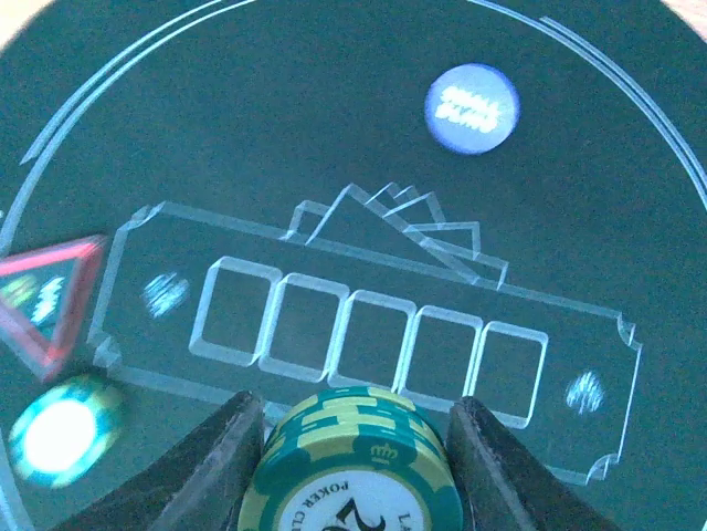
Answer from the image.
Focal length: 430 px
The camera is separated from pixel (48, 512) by 21 centimeters.
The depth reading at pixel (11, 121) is 22 centimeters.
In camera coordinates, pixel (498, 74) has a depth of 23 centimeters.
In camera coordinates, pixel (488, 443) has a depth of 7 centimeters.
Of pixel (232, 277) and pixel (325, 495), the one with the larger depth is pixel (232, 277).
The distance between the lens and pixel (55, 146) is 22 centimeters.
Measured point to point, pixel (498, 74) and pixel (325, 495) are 22 centimeters apart.
